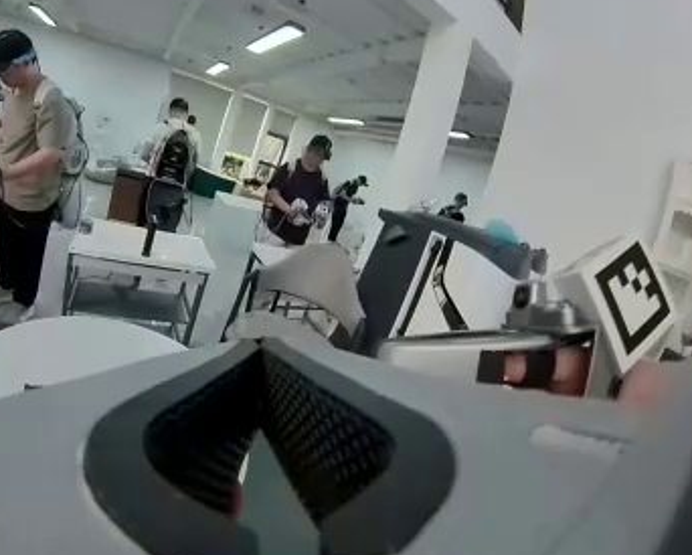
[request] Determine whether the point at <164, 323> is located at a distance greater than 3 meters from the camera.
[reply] no
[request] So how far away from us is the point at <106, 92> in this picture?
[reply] 3.43 meters
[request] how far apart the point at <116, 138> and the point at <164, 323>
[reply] 4.65 meters
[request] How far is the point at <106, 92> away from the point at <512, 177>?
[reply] 5.93 meters
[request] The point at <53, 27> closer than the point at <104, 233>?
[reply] no
